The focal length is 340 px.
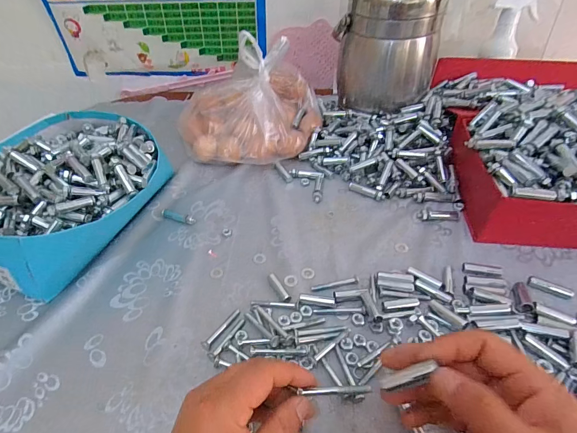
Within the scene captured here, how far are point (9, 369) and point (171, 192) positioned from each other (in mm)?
300

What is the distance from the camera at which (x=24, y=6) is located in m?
0.693

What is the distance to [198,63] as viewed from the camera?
765mm

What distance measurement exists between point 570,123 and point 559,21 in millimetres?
373

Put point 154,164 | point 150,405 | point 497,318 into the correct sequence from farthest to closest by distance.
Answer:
point 154,164, point 497,318, point 150,405

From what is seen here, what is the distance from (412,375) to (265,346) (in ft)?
0.527

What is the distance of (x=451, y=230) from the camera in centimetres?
47.9

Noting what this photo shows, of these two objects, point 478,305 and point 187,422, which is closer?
point 187,422

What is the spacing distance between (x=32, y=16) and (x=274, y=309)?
0.836 meters

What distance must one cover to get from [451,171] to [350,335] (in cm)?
31.5

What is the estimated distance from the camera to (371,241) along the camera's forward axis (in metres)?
0.468

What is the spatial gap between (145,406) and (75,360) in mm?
99

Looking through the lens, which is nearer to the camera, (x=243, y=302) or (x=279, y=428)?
(x=279, y=428)

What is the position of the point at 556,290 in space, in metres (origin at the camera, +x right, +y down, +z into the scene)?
(0.294, 0.081, 0.411)

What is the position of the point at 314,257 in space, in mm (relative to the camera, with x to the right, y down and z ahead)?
(32, 53, 447)

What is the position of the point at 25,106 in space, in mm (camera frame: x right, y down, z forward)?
(-689, -287, 840)

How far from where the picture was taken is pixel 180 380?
1.096 ft

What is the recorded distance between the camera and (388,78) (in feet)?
1.975

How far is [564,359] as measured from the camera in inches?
13.73

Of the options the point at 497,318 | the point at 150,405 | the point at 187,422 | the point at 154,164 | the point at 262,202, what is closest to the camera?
the point at 187,422

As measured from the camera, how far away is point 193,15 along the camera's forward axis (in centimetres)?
69.3

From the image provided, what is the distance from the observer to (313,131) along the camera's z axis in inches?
23.57

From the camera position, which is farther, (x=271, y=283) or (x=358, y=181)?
(x=358, y=181)
